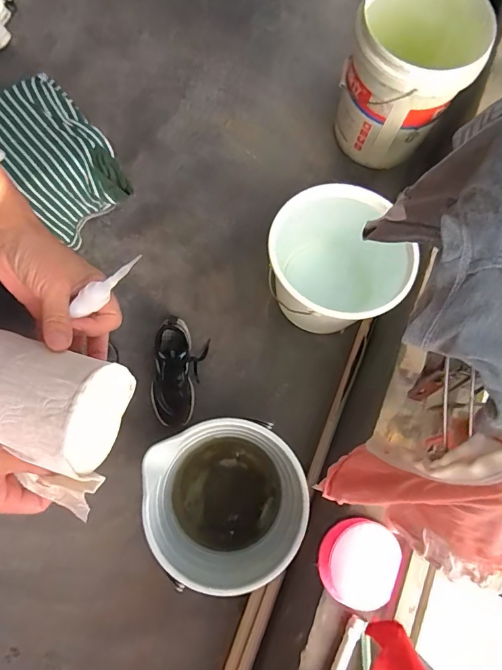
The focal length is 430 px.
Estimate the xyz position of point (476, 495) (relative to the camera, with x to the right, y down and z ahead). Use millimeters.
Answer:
(116, 82, 222)

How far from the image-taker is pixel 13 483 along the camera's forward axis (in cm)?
36.1

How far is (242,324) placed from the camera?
1.112 metres

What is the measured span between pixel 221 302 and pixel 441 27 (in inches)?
32.43

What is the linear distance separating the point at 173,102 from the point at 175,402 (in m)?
0.835

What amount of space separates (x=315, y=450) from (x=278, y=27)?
1243 mm

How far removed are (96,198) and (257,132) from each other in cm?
50.5

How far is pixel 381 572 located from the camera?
72.1 centimetres

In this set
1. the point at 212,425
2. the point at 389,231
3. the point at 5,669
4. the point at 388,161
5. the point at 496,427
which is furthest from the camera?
the point at 388,161

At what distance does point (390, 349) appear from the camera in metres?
1.008

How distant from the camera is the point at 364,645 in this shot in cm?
69.8

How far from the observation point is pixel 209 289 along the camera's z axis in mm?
1132

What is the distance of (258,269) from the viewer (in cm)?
114.1

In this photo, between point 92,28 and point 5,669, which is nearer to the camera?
point 5,669

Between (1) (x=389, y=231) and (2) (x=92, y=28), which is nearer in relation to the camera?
(1) (x=389, y=231)

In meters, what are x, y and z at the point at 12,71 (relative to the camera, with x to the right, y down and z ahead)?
(-0.671, -0.742, 1.230)

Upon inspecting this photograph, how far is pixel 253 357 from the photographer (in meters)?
1.091

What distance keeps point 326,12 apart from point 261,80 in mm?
384

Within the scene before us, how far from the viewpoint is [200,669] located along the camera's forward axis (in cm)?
91.3

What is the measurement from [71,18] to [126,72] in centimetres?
22.4

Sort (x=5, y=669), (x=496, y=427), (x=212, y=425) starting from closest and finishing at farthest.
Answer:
(x=496, y=427) < (x=212, y=425) < (x=5, y=669)

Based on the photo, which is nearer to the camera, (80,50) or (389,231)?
(389,231)

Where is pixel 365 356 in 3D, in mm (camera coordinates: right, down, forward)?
(276, 53, 1043)
